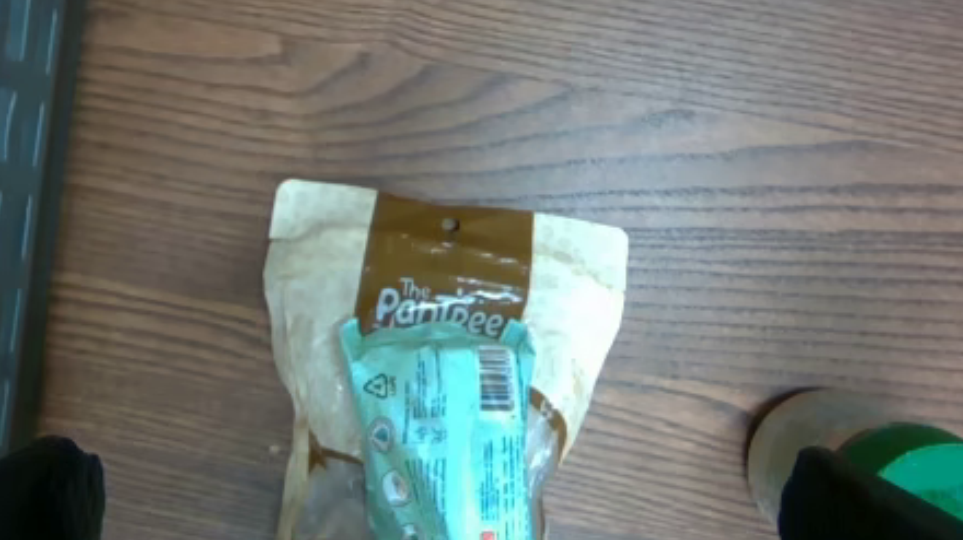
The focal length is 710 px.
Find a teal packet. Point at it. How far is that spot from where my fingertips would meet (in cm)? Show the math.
Where the fingertips would meet: at (426, 480), depth ≈ 9.5 cm
Teal packet: at (438, 377), depth ≈ 26.6 cm
Ahead = object depth − fingertip depth = 26.6 − 9.5 = 17.1 cm
Right of the fingertips ≈ 0.3 cm
Down from the fingertips ≈ 2.2 cm
Total distance = √(ahead² + right² + down²) = √(17.1² + 0.3² + 2.2²) = 17.2 cm
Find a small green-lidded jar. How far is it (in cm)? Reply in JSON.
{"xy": [915, 455], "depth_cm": 22.8}
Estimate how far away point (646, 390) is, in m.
0.313
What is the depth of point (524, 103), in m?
0.315
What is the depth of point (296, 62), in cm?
31.8
